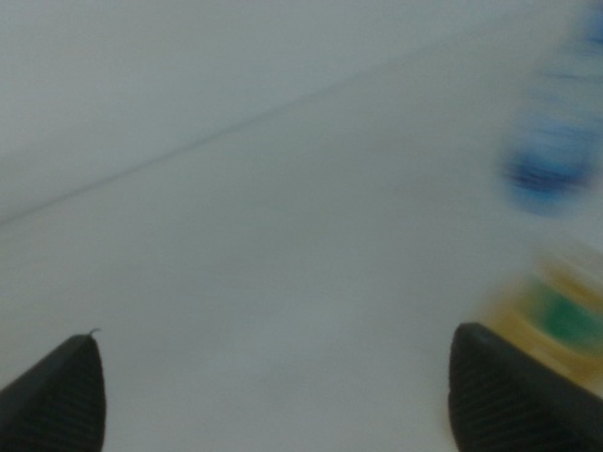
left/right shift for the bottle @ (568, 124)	Right by 21.0 centimetres
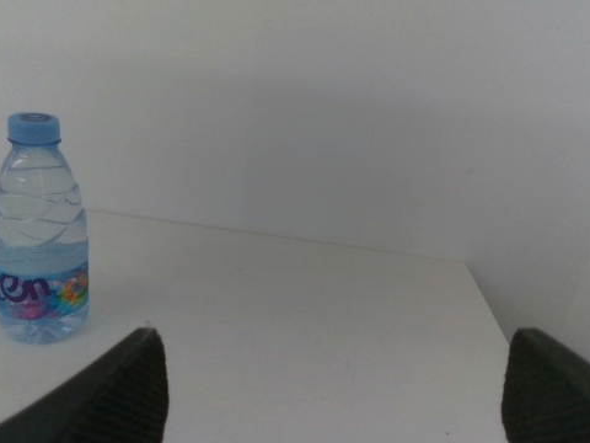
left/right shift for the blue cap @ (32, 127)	Left by 18.7 centimetres
